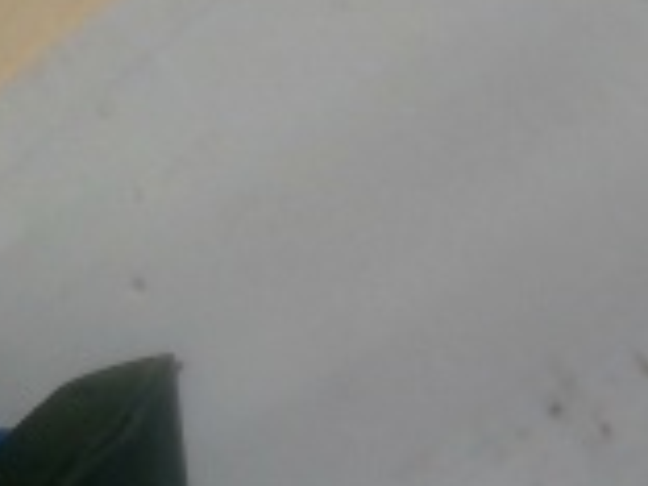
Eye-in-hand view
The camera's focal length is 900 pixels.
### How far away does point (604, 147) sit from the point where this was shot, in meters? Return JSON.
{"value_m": 0.290}

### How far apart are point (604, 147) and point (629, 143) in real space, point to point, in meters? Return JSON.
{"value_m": 0.008}

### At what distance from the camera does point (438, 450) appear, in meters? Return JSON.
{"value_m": 0.287}

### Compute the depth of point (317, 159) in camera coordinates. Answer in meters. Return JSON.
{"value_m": 0.315}

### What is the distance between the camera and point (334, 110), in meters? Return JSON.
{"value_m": 0.317}

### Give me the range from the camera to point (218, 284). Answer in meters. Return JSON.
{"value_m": 0.317}

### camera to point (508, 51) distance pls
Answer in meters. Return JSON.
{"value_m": 0.305}

